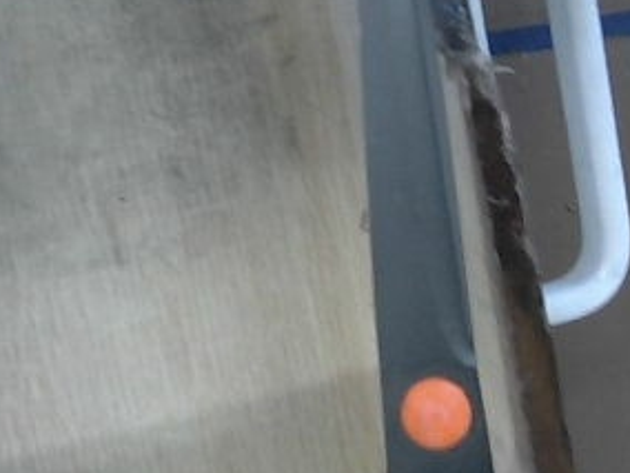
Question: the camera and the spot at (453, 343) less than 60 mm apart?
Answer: no

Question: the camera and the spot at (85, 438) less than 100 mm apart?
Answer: no

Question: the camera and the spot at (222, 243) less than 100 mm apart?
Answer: no

